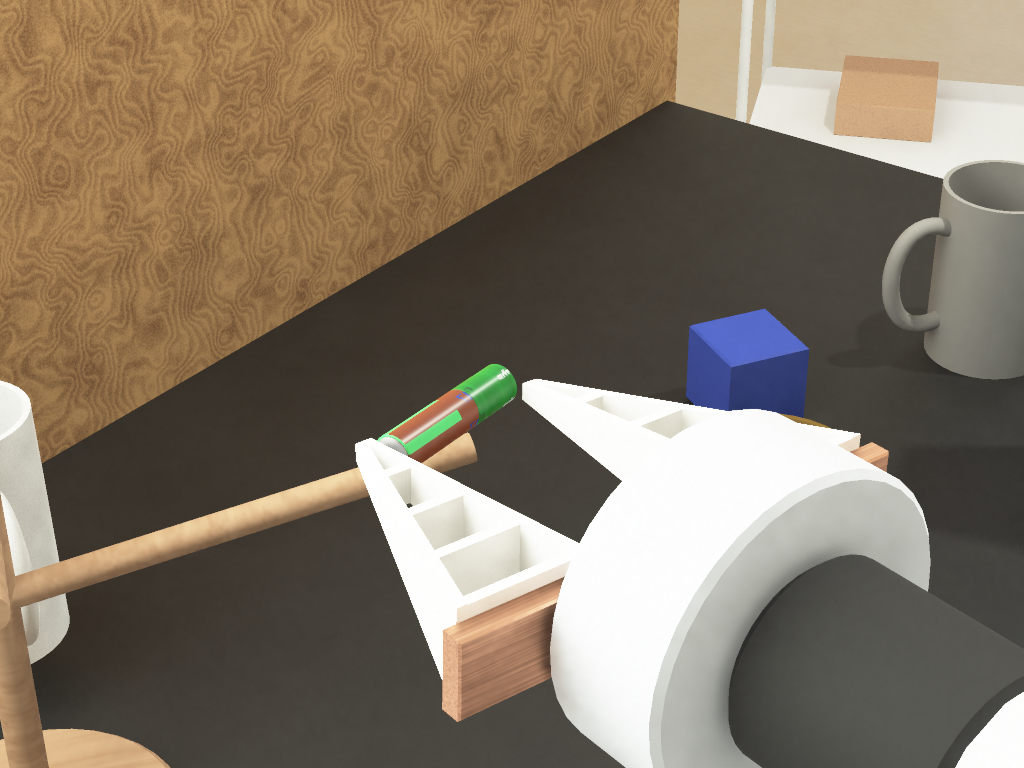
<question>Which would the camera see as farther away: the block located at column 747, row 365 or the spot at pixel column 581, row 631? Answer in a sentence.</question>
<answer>I think the block located at column 747, row 365.</answer>
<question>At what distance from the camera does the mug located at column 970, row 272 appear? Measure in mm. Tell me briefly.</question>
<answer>Maybe 1094 millimeters.</answer>
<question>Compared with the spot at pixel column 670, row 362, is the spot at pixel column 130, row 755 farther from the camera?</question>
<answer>No.</answer>
